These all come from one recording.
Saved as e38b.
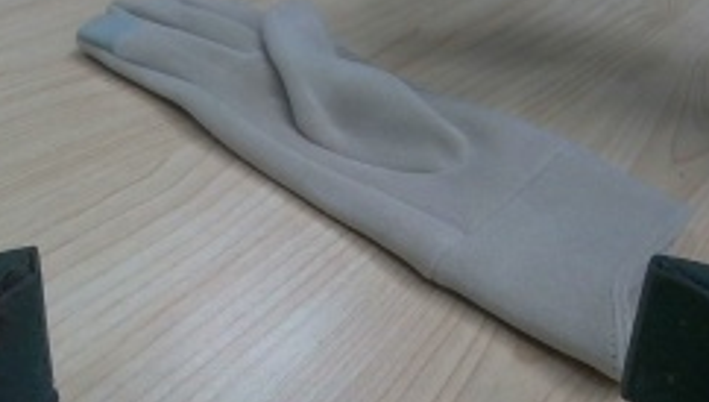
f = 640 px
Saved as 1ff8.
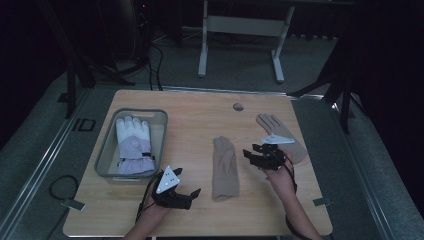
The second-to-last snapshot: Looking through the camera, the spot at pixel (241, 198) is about 0.21 meters away.
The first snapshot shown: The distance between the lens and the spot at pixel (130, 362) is 0.15 meters.
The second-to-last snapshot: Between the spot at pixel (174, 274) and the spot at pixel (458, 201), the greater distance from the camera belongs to the spot at pixel (458, 201).
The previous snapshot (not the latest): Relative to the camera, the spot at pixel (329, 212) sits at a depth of 0.21 meters.
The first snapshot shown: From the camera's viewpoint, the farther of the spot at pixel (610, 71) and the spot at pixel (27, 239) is the spot at pixel (610, 71).
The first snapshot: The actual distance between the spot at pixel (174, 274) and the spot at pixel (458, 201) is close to 0.10 meters.
